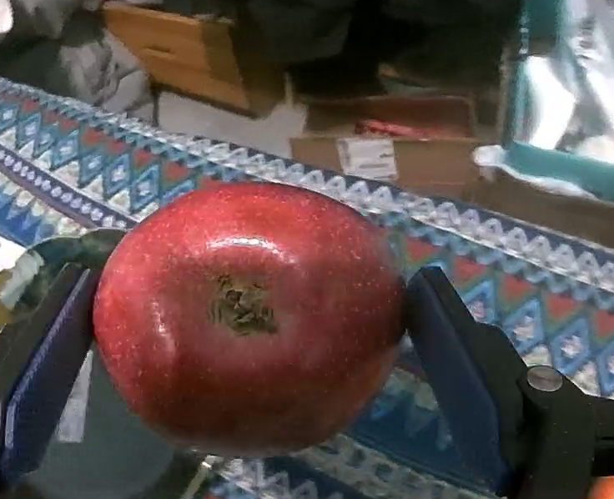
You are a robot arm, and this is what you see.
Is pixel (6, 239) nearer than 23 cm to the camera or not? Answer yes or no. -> No
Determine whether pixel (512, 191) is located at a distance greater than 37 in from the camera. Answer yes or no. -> No
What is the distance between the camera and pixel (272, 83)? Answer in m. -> Looks like 0.910 m.
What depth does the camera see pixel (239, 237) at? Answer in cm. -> Roughly 9.9 cm from the viewpoint.
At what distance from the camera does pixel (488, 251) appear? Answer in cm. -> Estimated at 33.3 cm.
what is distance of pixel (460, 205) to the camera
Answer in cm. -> 35.2 cm.
